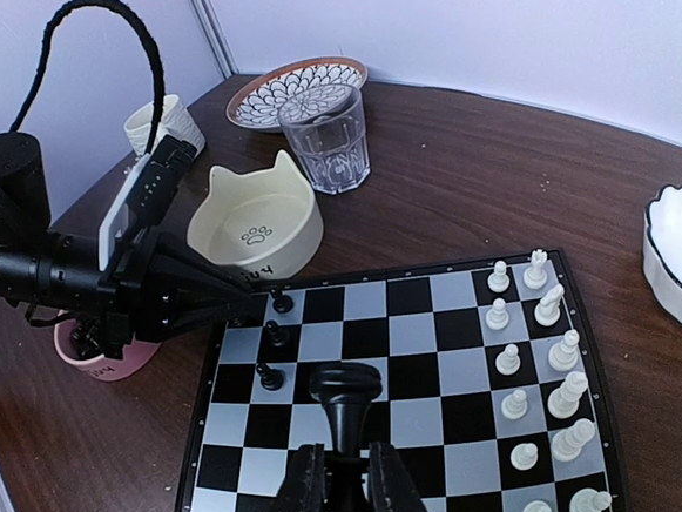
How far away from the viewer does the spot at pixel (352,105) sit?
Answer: approx. 13.6 in
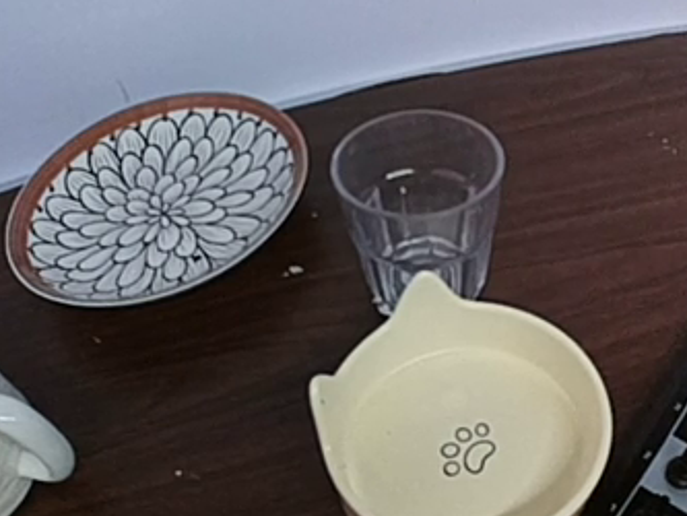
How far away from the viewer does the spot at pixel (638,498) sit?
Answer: approx. 10.6 in
